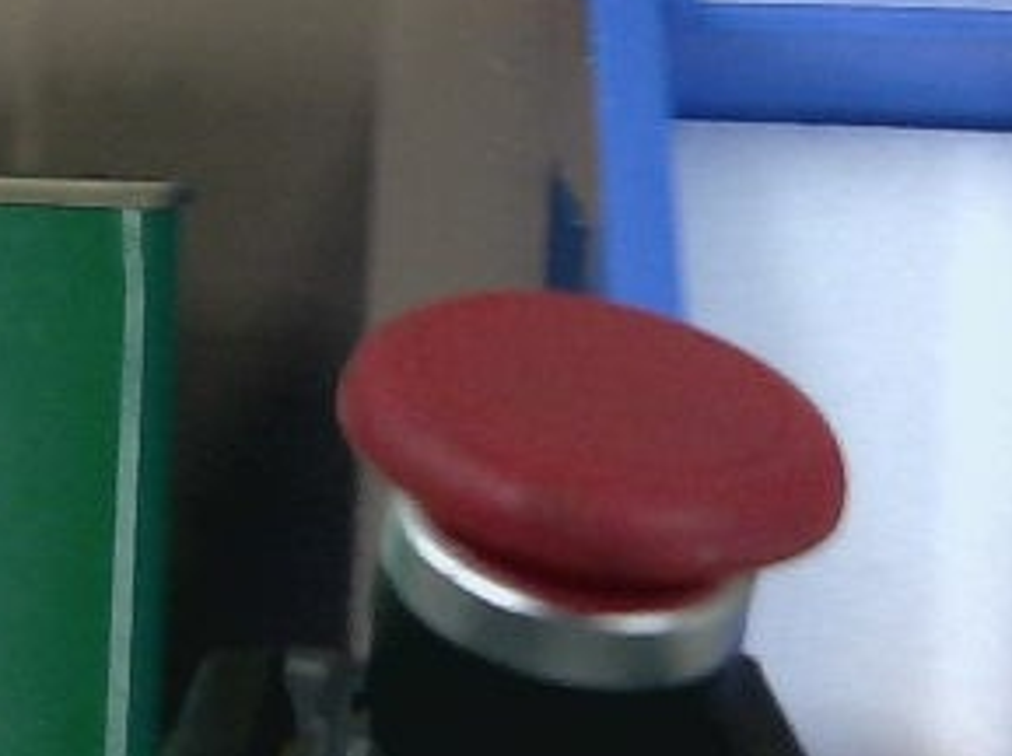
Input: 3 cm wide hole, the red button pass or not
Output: no
